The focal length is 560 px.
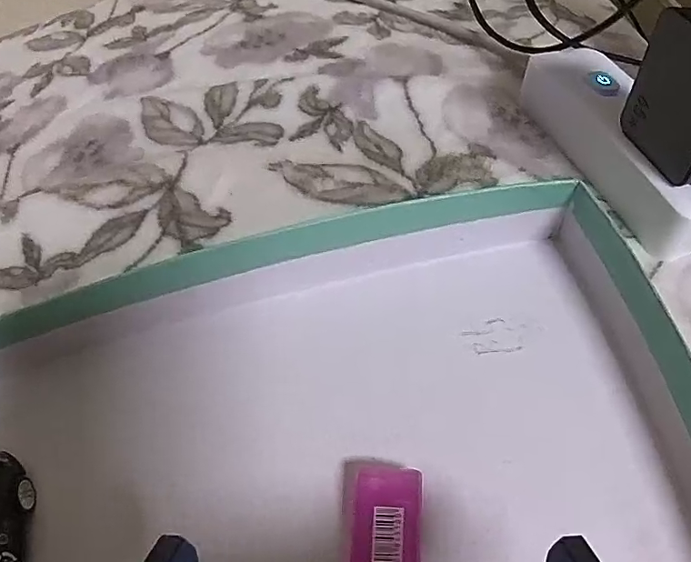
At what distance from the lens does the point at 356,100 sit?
0.268 m

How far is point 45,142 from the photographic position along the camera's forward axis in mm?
271

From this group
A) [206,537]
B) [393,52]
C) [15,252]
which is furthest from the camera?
[393,52]

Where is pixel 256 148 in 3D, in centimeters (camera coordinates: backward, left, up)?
(-25.0, 4.0, 6.1)

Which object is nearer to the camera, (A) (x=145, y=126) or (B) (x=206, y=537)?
(B) (x=206, y=537)

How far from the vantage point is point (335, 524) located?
0.152 metres

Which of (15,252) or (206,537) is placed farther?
(15,252)

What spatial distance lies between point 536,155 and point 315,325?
0.439ft

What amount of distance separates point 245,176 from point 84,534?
157 mm

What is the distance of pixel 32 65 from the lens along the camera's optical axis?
33.1cm

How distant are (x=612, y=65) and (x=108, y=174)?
9.82 inches

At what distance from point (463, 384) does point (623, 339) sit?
61 mm

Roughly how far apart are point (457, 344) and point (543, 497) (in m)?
0.059

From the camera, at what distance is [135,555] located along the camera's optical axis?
0.483 feet

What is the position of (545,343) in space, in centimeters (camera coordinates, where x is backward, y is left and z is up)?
(-18.4, -6.9, -2.0)

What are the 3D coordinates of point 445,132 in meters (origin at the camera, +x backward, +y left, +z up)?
(-0.253, -0.046, 0.071)

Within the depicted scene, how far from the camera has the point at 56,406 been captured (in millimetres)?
178

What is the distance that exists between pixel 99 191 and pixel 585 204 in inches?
8.13

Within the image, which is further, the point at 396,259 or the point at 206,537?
the point at 396,259

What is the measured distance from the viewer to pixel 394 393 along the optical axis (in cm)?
17.6

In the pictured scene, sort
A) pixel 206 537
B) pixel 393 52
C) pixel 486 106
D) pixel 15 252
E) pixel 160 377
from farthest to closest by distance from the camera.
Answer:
pixel 393 52, pixel 486 106, pixel 15 252, pixel 160 377, pixel 206 537

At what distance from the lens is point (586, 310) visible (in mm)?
192

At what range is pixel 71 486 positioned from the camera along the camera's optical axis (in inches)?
6.33
